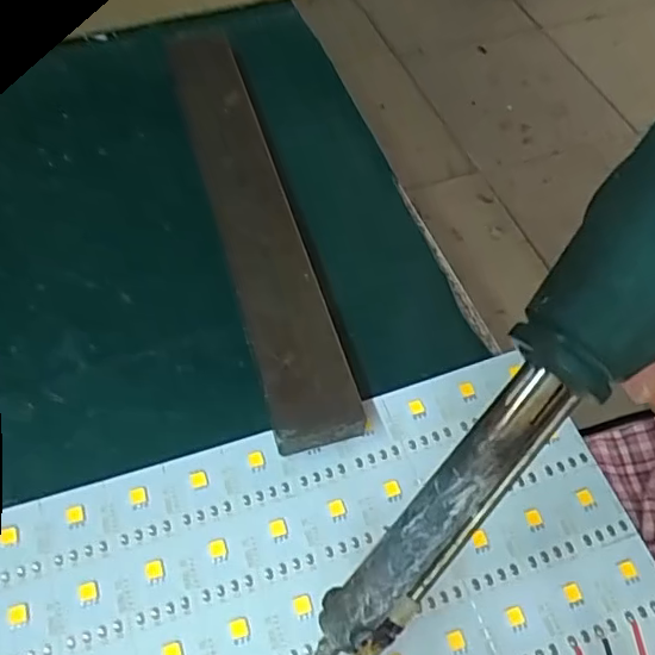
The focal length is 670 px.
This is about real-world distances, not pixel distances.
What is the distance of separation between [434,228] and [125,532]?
3.965 ft

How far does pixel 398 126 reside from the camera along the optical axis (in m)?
1.467

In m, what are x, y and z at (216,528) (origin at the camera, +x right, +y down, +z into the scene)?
(-0.035, 0.062, 0.208)

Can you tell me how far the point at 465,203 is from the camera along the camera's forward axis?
1.391 m

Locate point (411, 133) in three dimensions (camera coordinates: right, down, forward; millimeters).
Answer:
(183, -422, 1457)

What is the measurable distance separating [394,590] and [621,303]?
0.274 ft

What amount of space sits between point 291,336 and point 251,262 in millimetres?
35

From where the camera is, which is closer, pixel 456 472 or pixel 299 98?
pixel 456 472

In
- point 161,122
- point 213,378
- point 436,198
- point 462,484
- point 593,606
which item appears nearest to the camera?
point 462,484

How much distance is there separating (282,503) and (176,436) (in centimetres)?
4.2

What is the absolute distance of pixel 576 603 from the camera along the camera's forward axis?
0.656 feet

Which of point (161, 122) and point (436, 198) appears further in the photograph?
point (436, 198)

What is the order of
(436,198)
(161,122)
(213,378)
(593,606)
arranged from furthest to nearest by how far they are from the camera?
(436,198) → (161,122) → (213,378) → (593,606)

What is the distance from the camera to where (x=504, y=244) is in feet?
4.376

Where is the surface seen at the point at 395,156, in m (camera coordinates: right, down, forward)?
(0.151, -0.377, 1.474)

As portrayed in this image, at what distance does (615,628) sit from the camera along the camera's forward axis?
0.197m

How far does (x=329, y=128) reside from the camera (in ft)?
1.001

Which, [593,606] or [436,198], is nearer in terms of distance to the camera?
[593,606]

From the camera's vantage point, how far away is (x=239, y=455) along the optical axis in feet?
0.723

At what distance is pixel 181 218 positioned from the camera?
270mm

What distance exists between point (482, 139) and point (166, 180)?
4.608 feet

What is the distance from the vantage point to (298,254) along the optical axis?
246 mm

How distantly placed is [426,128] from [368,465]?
1335 millimetres
